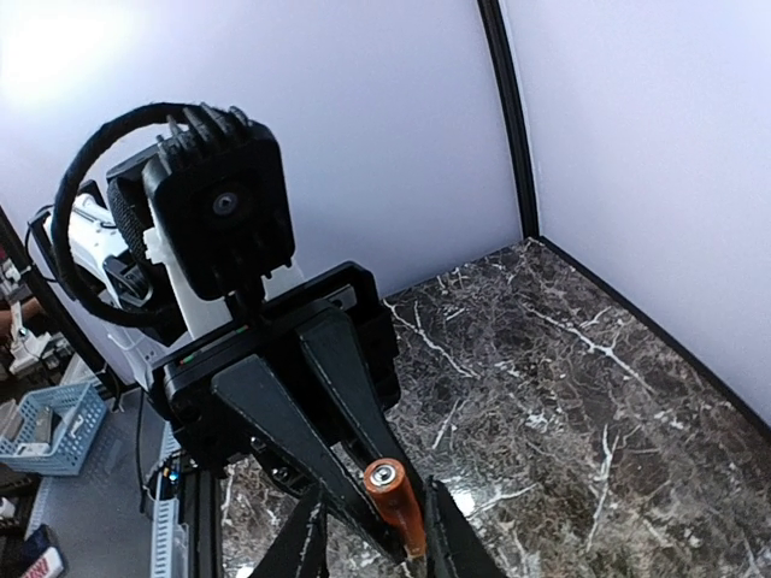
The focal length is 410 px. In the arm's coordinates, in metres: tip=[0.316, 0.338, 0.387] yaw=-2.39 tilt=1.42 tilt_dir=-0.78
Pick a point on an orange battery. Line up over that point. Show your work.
Orange battery: at (387, 482)
Where the gripper would land: (375, 499)
Error right in the image ~ 0.005 m
Error up in the image ~ 0.001 m
Image right, in the arm's axes = (cos(yaw), sin(yaw)) = (cos(-2.39), sin(-2.39)) = (-0.731, -0.683)
Image up, in the arm's axes = (-sin(yaw), cos(yaw)) = (0.683, -0.731)
Move = error right * image right + error up * image up = 0.005 * (-0.731, -0.683) + 0.001 * (0.683, -0.731) = (-0.003, -0.004) m
Goal = tip + move = (0.316, 0.338) + (-0.003, -0.004) = (0.313, 0.334) m
Distance to move = sqrt((-0.003)**2 + (-0.004)**2) = 0.005 m
Lined up already (within 0.02 m)? 0.005 < 0.02, so yes
